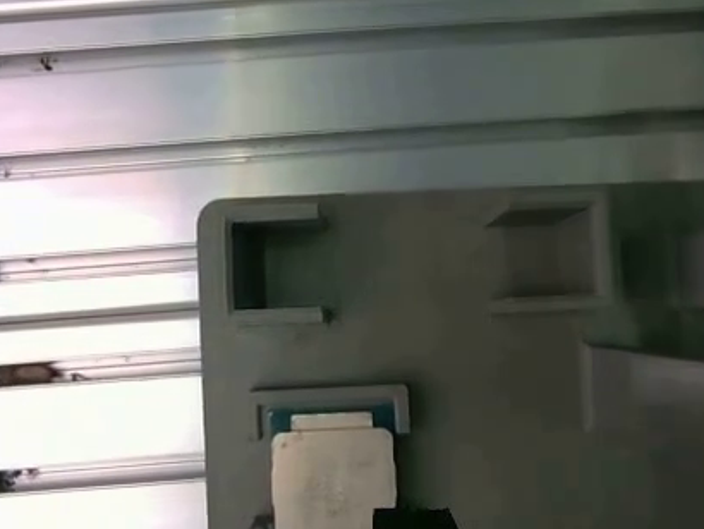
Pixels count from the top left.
Give an estimate of the distance between pixel (169, 12) and the chip @ (332, 490). In centimeters, please. Answer "unknown" if you can't see it. -> approximately 19.1 cm
Pixel (74, 328) is how far from the camera (centimeters)? -> approximately 26.1 cm
How far apart, point to point, are pixel (279, 174) and pixel (169, 98) (centimeters)? -> approximately 5.2 cm
